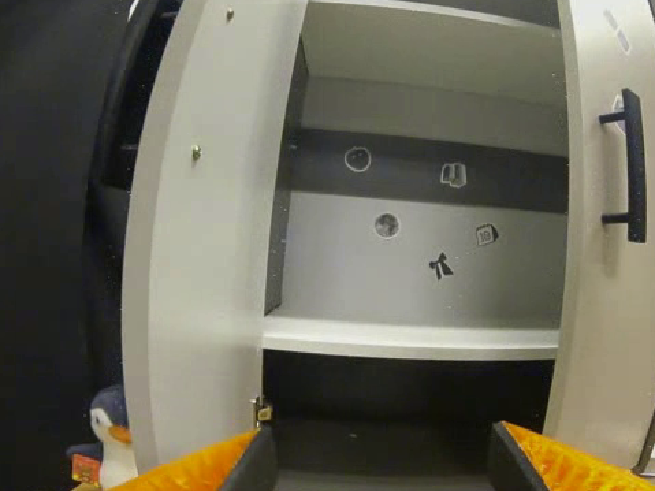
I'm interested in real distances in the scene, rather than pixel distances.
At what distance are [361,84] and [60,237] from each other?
64.6 cm

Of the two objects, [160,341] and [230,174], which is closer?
[160,341]

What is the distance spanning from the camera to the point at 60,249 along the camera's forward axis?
2.434 feet

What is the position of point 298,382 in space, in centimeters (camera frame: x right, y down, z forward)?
(-4.9, 24.1, 65.0)

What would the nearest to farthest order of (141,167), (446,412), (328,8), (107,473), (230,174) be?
(141,167) < (230,174) < (107,473) < (328,8) < (446,412)

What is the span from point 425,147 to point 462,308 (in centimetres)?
30.0

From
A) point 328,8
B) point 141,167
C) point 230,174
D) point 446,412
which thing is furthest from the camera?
point 446,412

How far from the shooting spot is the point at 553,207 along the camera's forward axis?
2.130 feet

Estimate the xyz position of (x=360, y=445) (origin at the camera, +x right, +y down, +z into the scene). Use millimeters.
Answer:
(35, 295, 514)

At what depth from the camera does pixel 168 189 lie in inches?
7.03

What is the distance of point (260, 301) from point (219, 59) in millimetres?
244

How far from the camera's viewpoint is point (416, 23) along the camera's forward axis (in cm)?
48.4

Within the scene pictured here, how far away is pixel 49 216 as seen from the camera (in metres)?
0.707

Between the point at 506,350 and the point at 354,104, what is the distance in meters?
0.491

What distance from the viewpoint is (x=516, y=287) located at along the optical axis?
65.7cm

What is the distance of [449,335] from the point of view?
46.2 centimetres

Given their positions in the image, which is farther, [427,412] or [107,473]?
[427,412]

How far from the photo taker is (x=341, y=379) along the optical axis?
646 millimetres

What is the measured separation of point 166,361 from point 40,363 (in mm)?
705

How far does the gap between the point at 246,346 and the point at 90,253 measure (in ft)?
2.179

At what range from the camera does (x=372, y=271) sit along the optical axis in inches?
26.60

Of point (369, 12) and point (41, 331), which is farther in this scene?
point (41, 331)

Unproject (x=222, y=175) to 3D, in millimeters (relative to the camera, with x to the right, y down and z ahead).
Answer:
(-64, -47, 253)
